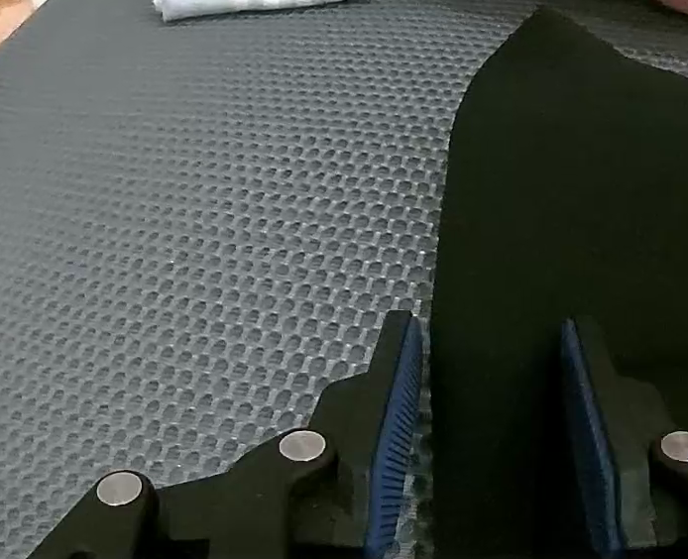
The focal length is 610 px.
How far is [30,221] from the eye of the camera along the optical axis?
20.3 centimetres

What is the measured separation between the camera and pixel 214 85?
235mm

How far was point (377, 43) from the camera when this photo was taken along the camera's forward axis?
0.24 meters

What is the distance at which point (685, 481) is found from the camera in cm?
6.8

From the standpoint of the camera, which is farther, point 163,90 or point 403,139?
point 163,90

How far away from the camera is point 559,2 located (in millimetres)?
242

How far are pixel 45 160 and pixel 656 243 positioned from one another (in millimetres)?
219

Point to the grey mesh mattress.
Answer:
(134, 253)

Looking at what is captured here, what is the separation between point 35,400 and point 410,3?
0.727 ft

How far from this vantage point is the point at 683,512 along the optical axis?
0.217 feet

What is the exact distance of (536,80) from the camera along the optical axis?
0.509 ft

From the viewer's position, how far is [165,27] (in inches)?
10.66

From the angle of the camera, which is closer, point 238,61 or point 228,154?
point 228,154

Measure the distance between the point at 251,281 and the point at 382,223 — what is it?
43 millimetres

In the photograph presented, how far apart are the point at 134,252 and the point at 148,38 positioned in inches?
5.25

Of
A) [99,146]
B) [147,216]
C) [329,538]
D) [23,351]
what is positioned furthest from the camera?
[99,146]

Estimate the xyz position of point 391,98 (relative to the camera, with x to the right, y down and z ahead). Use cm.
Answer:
(1.6, -6.6, 21.5)

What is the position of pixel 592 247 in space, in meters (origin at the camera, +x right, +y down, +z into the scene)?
(0.058, -0.007, 0.135)
